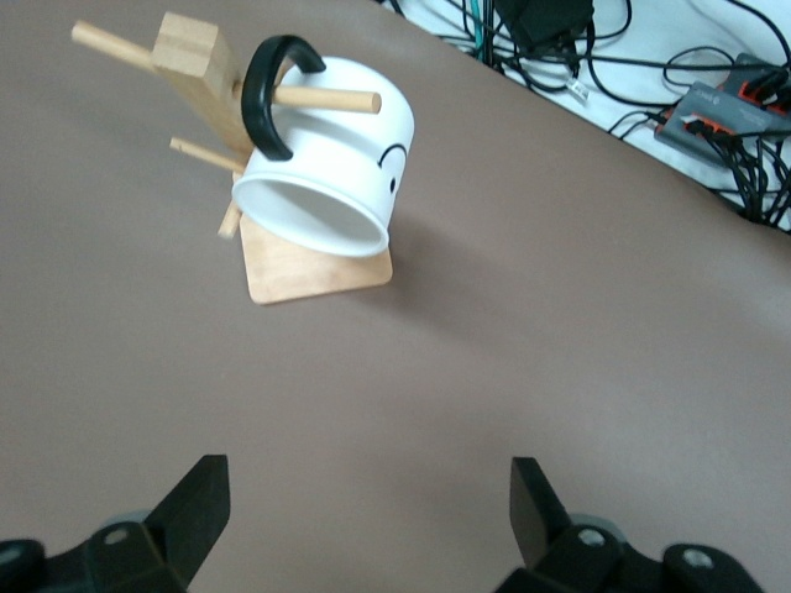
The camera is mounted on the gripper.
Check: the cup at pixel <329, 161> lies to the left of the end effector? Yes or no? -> yes
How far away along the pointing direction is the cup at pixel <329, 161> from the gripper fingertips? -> ~9.5 centimeters
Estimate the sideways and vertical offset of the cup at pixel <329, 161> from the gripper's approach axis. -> 2.6 centimeters to the left, then 12.7 centimeters up
